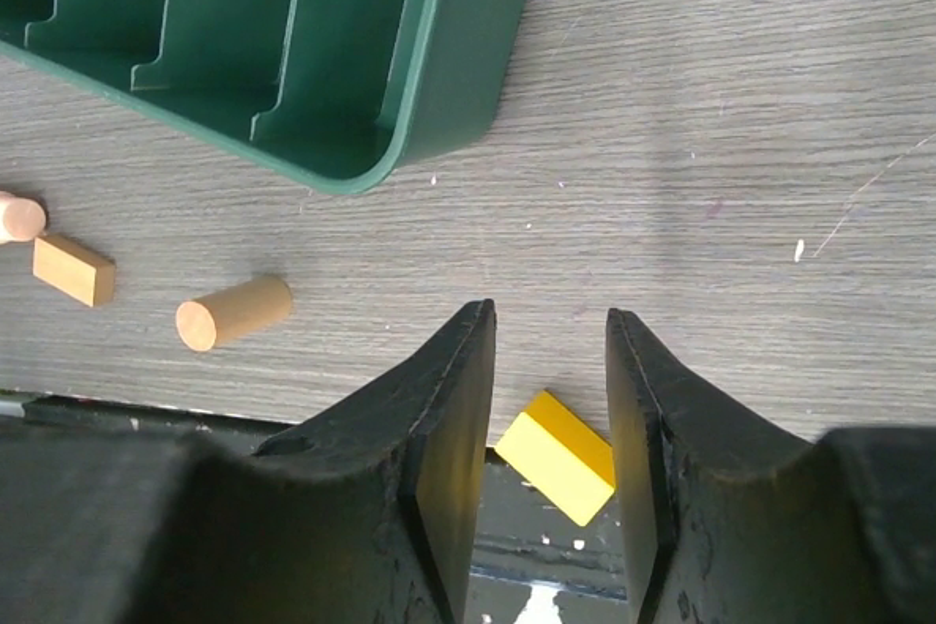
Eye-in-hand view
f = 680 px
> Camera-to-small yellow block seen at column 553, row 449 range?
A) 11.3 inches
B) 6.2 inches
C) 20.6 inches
A
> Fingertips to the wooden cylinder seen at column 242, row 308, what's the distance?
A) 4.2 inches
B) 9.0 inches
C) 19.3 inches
B
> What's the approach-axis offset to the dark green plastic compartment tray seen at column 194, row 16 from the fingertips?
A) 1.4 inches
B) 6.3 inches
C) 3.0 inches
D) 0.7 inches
B
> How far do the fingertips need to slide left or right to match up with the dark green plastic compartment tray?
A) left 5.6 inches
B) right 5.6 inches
A
